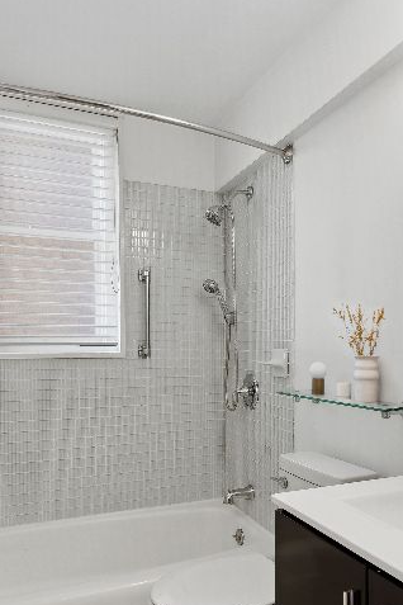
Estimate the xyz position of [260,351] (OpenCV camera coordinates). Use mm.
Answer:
(281, 239, 2316)

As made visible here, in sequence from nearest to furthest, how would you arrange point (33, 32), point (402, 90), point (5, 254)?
point (402, 90)
point (33, 32)
point (5, 254)

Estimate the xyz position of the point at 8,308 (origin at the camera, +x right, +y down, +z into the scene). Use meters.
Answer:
(-0.91, 0.04, 2.38)

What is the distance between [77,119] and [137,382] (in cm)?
133

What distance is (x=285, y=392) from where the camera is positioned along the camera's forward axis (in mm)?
1759

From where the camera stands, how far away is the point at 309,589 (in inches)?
37.6

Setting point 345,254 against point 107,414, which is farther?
point 107,414

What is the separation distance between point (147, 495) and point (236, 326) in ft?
3.28

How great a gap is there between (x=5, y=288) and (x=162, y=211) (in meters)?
0.88

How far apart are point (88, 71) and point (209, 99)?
57 cm

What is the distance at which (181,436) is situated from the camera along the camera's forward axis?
8.53 ft

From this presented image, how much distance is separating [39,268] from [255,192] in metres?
1.10

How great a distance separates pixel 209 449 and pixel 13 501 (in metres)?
1.01

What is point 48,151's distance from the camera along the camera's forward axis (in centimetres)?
254

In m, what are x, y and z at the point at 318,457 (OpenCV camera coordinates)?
(0.42, 0.55, 1.69)

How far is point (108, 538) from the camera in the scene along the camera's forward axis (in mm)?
2356

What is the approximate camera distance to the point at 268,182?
7.55 ft

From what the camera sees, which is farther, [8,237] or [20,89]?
[8,237]

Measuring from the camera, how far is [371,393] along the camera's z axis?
57.5 inches

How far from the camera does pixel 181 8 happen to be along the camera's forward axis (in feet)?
6.15

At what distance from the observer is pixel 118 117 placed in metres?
2.64

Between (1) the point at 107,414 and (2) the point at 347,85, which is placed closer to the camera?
(2) the point at 347,85

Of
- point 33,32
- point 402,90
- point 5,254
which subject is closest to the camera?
point 402,90
